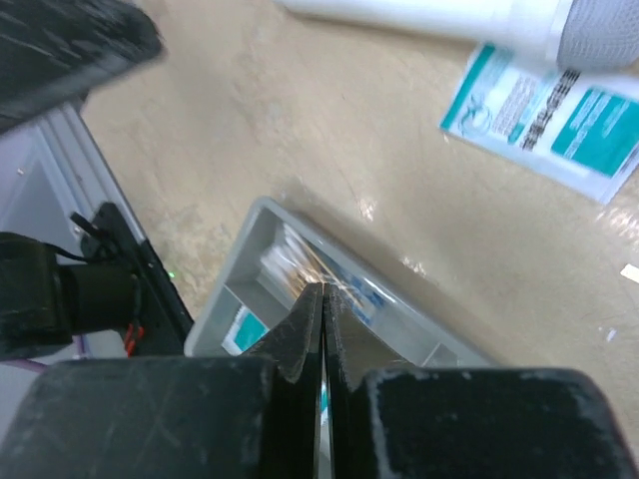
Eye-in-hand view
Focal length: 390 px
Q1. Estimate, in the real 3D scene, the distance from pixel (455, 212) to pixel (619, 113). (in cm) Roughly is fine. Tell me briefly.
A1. The distance of pixel (455, 212) from pixel (619, 113) is about 9 cm.

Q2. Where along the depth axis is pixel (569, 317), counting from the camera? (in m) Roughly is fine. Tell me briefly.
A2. The distance from the camera to pixel (569, 317) is 0.20 m.

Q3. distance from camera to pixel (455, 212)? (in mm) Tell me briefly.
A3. Relative to the camera, pixel (455, 212) sits at a depth of 230 mm.

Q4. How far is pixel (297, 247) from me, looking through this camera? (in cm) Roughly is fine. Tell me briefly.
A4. In camera coordinates, pixel (297, 247) has a depth of 29 cm.

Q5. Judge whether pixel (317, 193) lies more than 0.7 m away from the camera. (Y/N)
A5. N

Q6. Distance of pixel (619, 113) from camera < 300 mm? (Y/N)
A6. Y

